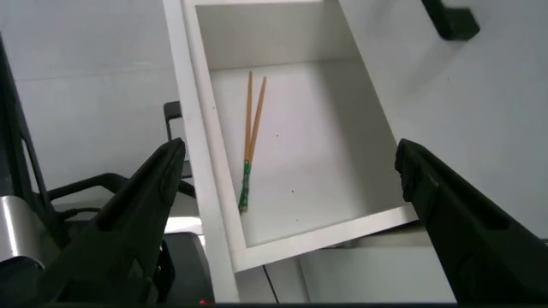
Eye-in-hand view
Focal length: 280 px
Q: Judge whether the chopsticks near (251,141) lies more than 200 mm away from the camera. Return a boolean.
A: true
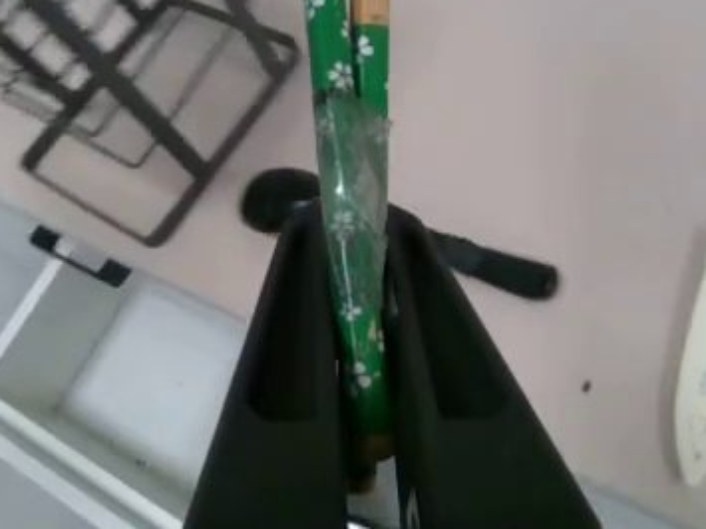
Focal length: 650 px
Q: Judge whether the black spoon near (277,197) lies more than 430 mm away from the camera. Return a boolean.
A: false
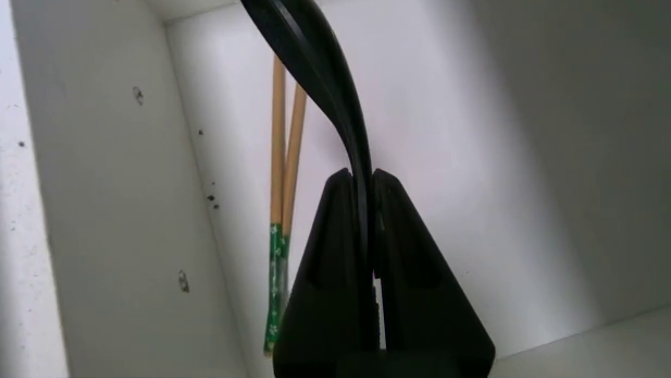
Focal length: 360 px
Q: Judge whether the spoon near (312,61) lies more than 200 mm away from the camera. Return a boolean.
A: false
